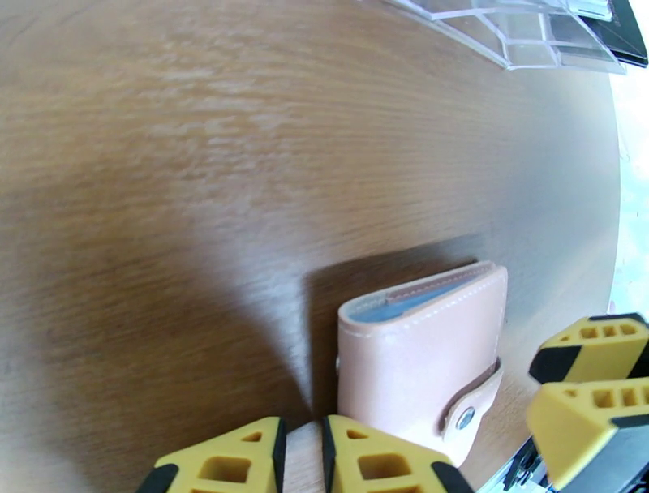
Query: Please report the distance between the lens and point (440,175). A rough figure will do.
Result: 0.10 m
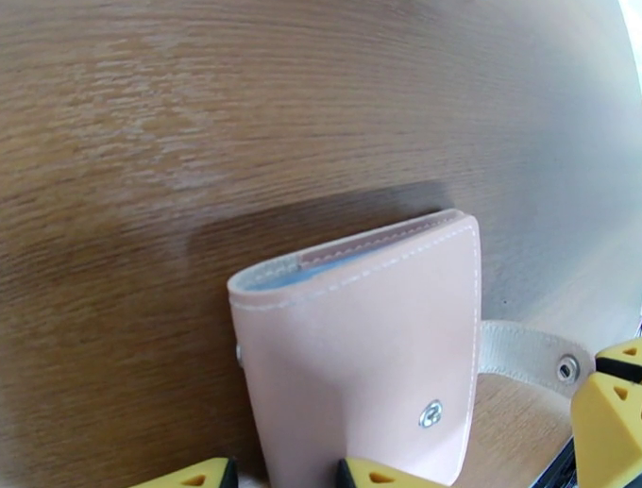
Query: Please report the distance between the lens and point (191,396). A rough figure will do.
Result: 0.08 m
